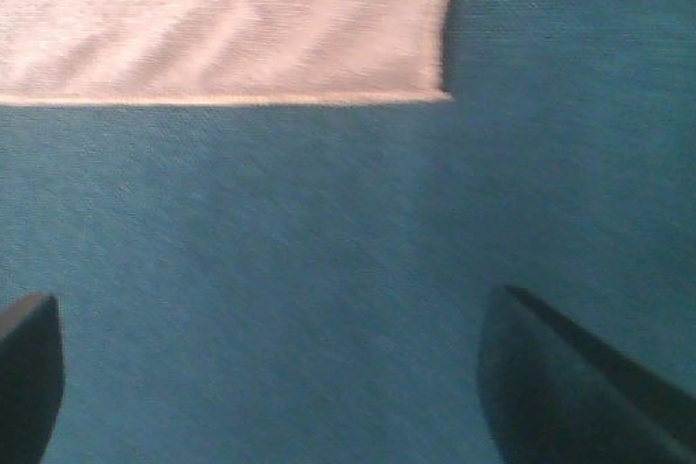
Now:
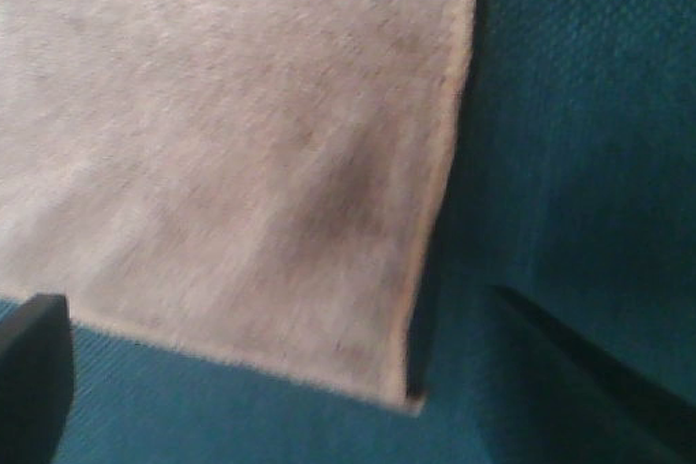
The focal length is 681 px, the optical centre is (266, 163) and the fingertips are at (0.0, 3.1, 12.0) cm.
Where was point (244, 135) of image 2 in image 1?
out of view
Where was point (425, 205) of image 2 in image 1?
out of view
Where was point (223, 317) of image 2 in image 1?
[307, 70]
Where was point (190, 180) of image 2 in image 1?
out of view
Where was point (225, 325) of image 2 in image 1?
[309, 76]
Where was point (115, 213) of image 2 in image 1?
[224, 19]
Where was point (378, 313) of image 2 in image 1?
[417, 33]
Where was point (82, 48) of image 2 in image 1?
out of view
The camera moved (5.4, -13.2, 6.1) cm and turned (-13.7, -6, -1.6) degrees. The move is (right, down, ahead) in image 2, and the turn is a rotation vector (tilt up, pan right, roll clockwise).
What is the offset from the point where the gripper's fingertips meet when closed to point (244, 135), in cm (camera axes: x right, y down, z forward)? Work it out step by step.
Same point in image 1: out of view, so can't triangulate
Depth by eye ~ 16.5 cm
Right of the camera = (x - centre x) * depth / focal length = (244 - 266) * 16.5 / 681 = -0.5 cm
Down from the camera = (y - centre y) * depth / focal length = (135 - 163) * 16.5 / 681 = -0.7 cm
From the fingertips = (right, down, depth) - fingertips = (-0.5, -0.7, 16.5) - (0.0, 3.1, 12.0) = (-0.5, -3.8, 4.5) cm
Between the fingers? no
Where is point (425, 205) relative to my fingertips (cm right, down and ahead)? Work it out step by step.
Same point in image 1: out of view, so can't triangulate
Depth by eye ~ 14.9 cm
Right of the camera = (x - centre x) * depth / focal length = (425 - 266) * 14.9 / 681 = 3.5 cm
Down from the camera = (y - centre y) * depth / focal length = (205 - 163) * 14.9 / 681 = 0.9 cm
From the fingertips = (right, down, depth) - fingertips = (3.5, 0.9, 14.9) - (0.0, 3.1, 12.0) = (3.5, -2.2, 2.9) cm
Between the fingers? no
